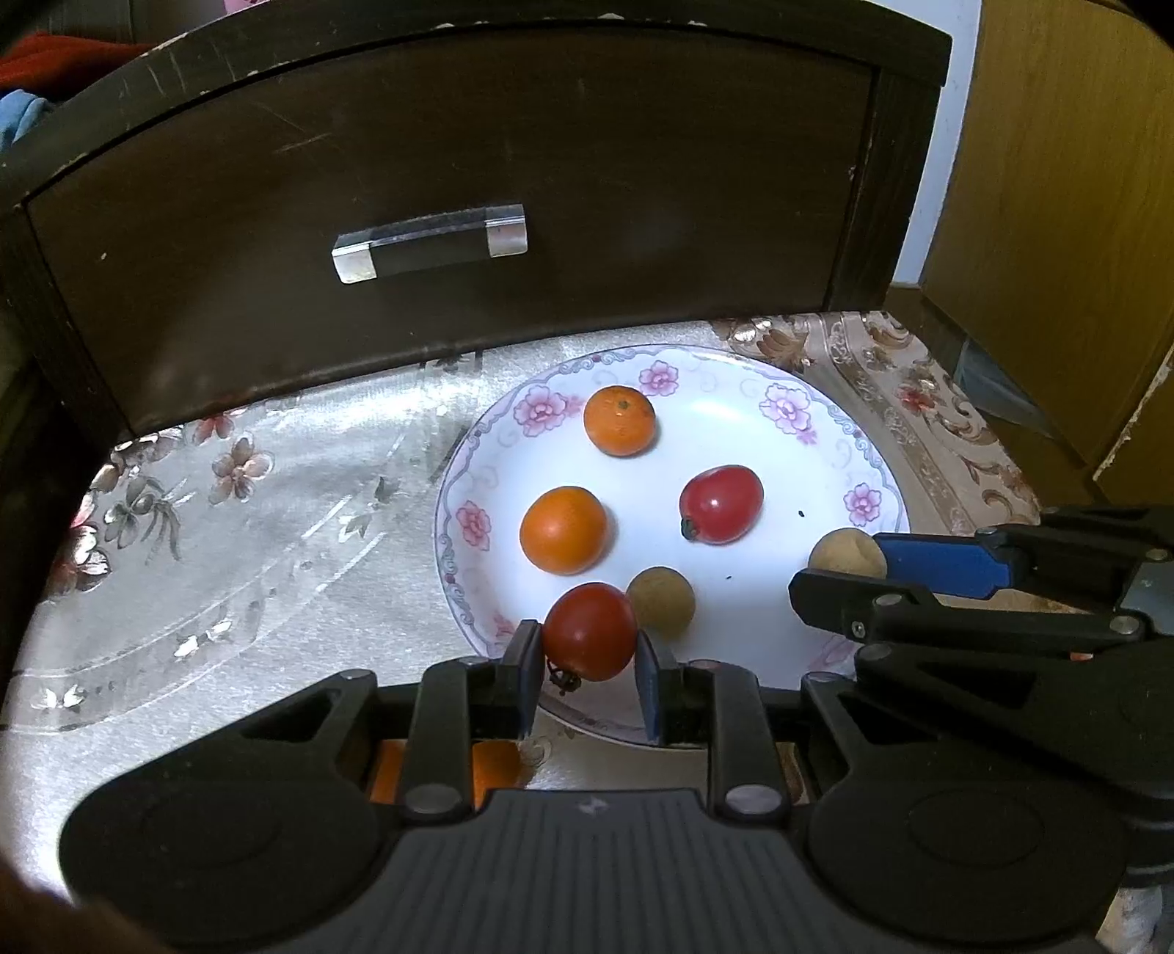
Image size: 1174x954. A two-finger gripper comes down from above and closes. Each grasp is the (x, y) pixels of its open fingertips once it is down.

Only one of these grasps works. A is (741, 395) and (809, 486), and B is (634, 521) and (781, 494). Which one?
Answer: B

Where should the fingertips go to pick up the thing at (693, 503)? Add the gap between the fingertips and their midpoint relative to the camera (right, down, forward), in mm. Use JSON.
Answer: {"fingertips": [[712, 463], [741, 584]], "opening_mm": 59, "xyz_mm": [55, 4, 216]}

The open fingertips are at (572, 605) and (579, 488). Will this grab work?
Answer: Yes

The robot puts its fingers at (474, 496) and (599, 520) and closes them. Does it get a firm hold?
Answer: No

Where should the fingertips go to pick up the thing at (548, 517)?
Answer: [[494, 547], [632, 537]]

